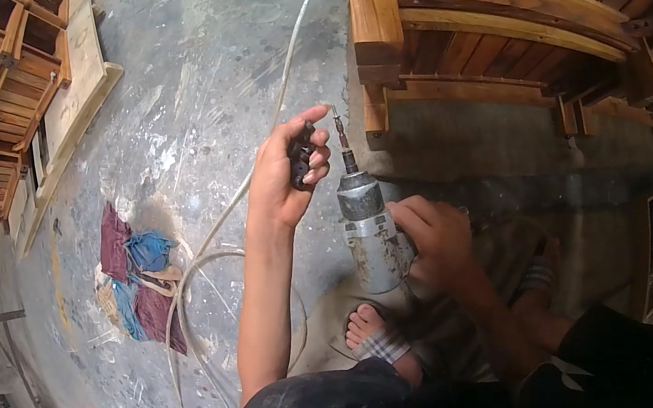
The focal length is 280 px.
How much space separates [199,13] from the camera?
2.091 ft

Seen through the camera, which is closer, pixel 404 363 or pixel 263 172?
pixel 263 172

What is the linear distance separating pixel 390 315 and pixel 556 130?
555mm

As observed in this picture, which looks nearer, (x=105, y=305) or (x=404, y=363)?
(x=404, y=363)

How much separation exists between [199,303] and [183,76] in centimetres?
59.5

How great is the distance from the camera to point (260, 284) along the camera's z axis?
0.30 meters

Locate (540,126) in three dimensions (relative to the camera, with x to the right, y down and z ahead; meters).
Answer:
(0.478, -0.161, 0.477)

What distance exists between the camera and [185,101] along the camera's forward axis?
24.83 inches

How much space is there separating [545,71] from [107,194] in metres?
1.19

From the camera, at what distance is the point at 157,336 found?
63.2 cm

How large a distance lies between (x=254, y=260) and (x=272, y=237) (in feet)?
0.11

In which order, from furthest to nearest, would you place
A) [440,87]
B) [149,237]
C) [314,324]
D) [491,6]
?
1. [149,237]
2. [314,324]
3. [440,87]
4. [491,6]

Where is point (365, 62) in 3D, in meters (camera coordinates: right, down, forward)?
(0.039, -0.136, 0.247)

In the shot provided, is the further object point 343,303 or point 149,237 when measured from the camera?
point 149,237

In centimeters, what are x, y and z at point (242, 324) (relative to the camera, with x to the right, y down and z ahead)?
(-10.0, 14.8, 31.0)

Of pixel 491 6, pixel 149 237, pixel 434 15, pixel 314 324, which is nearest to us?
pixel 491 6

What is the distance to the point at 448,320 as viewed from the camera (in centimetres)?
52.8

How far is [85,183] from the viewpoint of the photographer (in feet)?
2.32

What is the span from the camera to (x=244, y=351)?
312mm

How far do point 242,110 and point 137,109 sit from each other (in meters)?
0.38

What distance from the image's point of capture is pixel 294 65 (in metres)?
0.58

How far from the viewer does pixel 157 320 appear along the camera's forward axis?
0.63 m

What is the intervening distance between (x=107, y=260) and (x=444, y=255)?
0.90 meters
